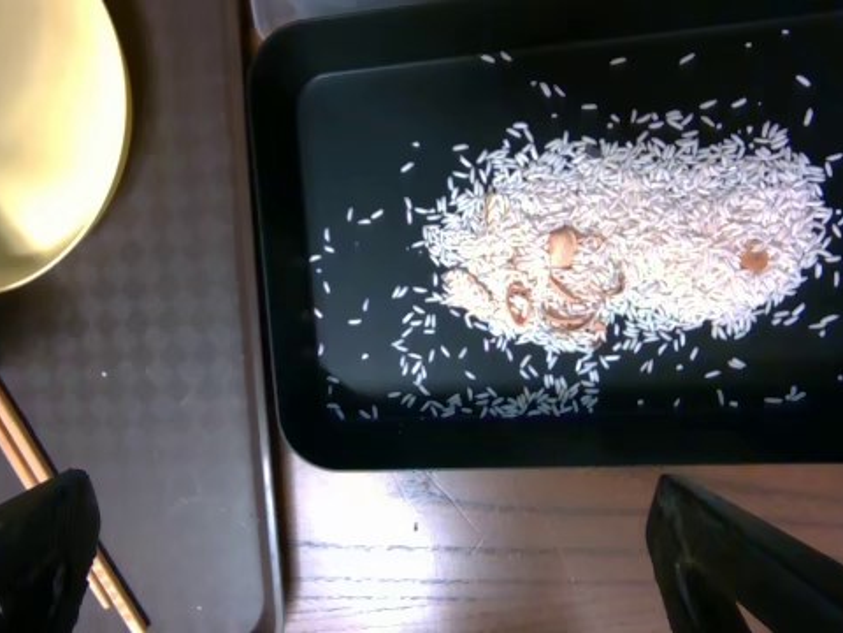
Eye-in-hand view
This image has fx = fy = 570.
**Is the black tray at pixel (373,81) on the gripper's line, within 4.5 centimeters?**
no

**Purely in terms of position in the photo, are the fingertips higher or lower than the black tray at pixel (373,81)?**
lower

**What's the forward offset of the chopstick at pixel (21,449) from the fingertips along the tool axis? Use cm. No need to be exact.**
around 18 centimeters

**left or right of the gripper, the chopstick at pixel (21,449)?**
left

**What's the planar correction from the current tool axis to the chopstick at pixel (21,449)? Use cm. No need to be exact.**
left: 19 centimeters and down: 13 centimeters

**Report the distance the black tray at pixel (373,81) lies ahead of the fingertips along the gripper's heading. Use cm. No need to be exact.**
around 21 centimeters

